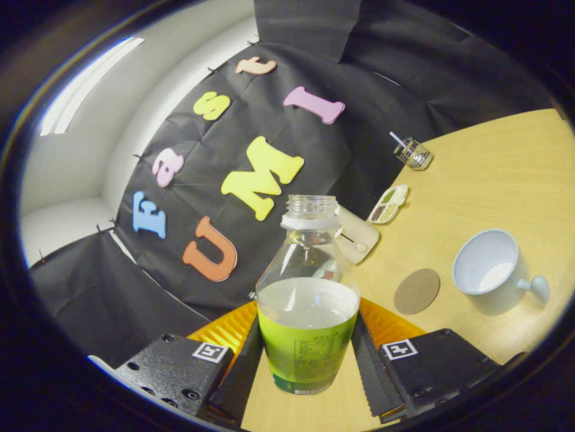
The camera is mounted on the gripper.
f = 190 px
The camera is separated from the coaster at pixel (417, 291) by 26.5 cm.
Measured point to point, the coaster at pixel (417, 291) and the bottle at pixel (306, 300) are 30.5 cm apart.
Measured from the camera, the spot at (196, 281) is 89.9 cm away.
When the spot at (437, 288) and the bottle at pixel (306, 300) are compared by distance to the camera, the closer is the bottle at pixel (306, 300).
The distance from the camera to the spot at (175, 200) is 92.8 cm.
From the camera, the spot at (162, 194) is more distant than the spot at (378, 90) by 27.7 cm.
